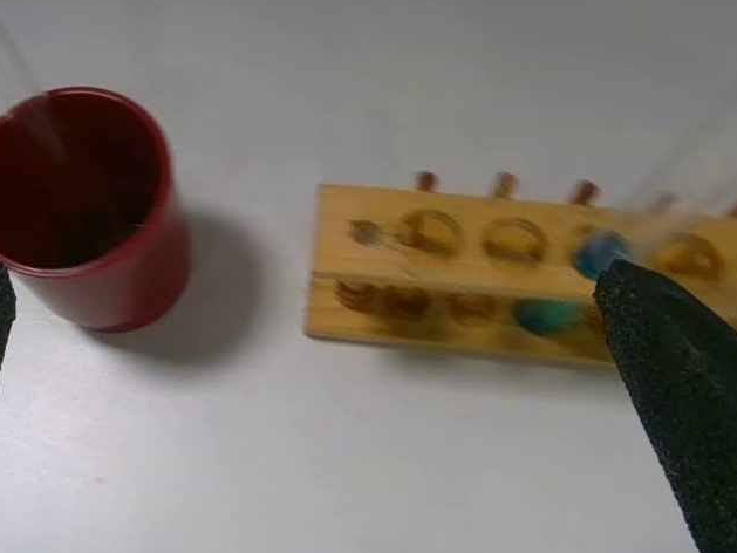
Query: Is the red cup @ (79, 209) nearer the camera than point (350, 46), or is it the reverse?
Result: red cup @ (79, 209)
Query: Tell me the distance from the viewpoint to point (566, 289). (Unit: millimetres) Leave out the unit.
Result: 279
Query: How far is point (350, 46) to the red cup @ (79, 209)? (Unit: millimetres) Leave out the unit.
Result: 174
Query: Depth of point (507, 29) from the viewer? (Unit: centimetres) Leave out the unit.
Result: 43.0
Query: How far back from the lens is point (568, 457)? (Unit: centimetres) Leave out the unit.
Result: 34.6
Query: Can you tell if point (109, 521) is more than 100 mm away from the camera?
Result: Yep
